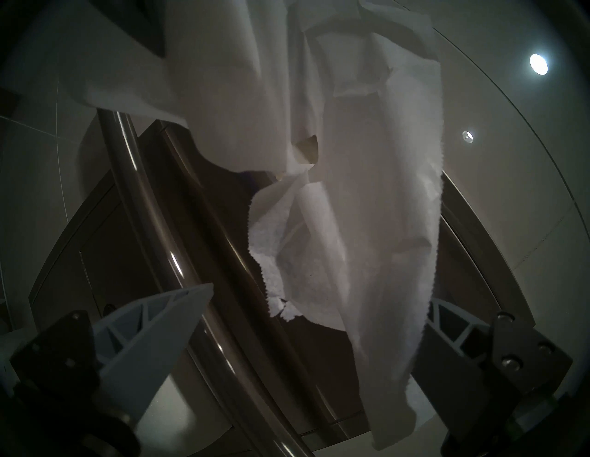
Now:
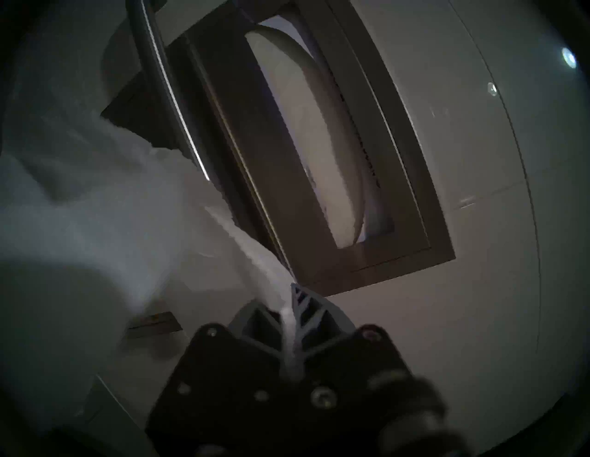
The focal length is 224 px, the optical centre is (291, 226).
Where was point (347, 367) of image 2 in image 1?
on the gripper
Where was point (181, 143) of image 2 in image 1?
[150, 240]
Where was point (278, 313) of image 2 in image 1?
on the gripper
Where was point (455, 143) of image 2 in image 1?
[498, 182]
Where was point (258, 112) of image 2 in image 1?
[249, 192]
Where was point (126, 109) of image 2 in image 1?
[100, 207]
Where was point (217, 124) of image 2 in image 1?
[200, 213]
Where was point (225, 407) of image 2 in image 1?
on the gripper
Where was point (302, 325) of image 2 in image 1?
on the gripper
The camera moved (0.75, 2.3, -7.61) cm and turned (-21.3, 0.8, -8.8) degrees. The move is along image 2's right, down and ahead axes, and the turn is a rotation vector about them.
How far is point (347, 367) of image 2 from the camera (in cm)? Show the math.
In image 1: it moves with the camera, so can't triangulate
Estimated depth: about 5.4 cm
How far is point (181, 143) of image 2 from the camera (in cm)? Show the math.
In image 1: (150, 240)
Lens distortion: too large to triangulate
Estimated depth: about 24.9 cm
